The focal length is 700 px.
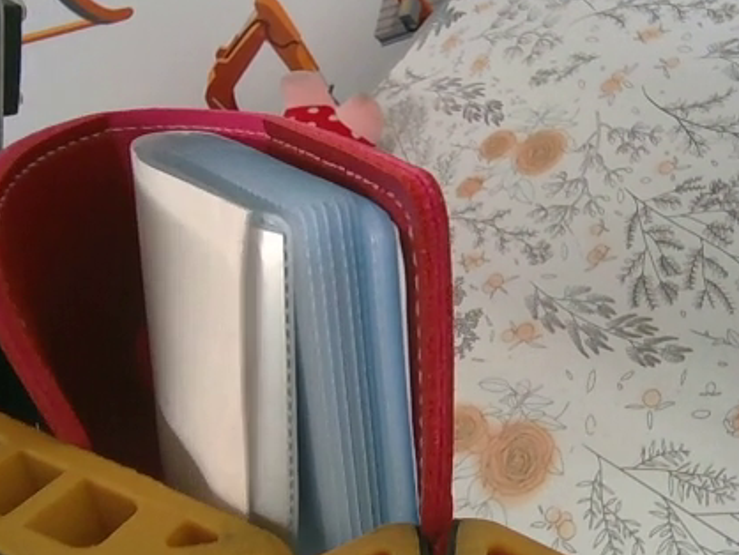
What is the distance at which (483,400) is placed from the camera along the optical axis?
1.300 feet

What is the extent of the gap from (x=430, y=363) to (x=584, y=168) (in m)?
0.389

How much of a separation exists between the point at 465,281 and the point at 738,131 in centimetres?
18.6

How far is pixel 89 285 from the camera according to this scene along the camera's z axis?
12.5 cm

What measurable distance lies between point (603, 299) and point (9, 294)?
333 millimetres

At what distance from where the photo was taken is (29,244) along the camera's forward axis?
0.379 ft

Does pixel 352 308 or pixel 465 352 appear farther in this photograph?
pixel 465 352

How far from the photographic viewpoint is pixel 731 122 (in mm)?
393

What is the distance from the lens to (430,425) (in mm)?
89

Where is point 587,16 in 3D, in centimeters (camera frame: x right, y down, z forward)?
(16.7, -20.0, 52.7)

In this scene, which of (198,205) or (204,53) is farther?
(204,53)

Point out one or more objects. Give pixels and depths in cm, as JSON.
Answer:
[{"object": "card holder", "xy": [62, 274], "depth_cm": 12.2}]

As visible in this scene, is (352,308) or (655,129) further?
(655,129)

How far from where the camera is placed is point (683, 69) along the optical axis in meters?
0.438

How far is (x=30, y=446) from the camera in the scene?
0.344ft

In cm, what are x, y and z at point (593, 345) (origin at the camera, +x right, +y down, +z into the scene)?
(12.3, 3.7, 37.1)

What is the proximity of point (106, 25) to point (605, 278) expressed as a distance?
466mm

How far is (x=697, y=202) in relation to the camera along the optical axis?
1.241ft
